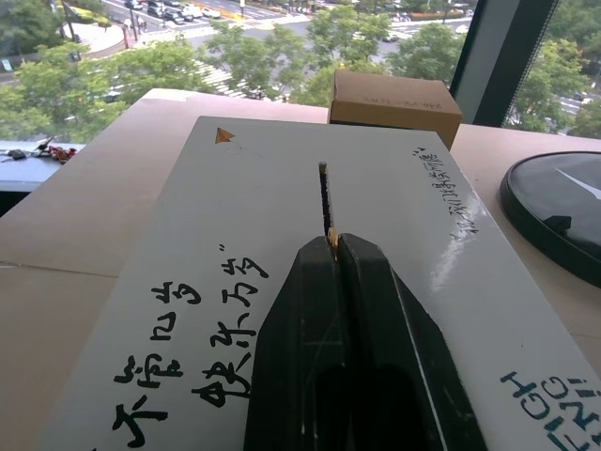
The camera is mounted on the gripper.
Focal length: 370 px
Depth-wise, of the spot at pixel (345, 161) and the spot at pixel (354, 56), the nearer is the spot at pixel (345, 161).
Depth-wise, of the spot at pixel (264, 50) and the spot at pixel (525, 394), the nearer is the spot at pixel (525, 394).
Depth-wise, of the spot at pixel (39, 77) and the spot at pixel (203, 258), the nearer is the spot at pixel (203, 258).
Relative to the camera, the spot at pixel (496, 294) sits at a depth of 107 millimetres.
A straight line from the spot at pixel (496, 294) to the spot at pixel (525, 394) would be 31 millimetres long.
